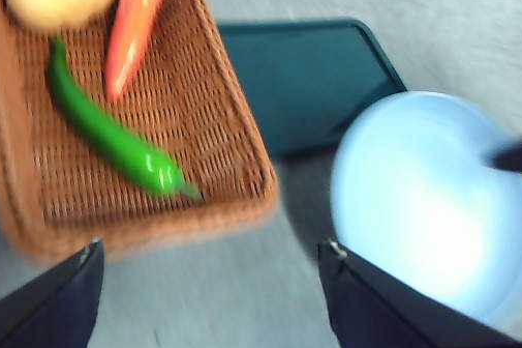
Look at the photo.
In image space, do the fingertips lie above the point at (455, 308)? yes
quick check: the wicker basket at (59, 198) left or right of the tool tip left
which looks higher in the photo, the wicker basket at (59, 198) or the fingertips the wicker basket at (59, 198)
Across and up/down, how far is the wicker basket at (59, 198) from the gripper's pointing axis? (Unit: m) 0.111 meters to the left, 0.072 meters down
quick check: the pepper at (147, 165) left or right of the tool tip left
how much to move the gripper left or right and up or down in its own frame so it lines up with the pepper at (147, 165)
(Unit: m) 0.049 meters to the left, 0.052 meters down
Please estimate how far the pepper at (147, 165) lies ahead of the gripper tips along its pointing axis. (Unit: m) 0.206 meters
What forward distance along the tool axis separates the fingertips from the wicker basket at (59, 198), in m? 0.192 meters
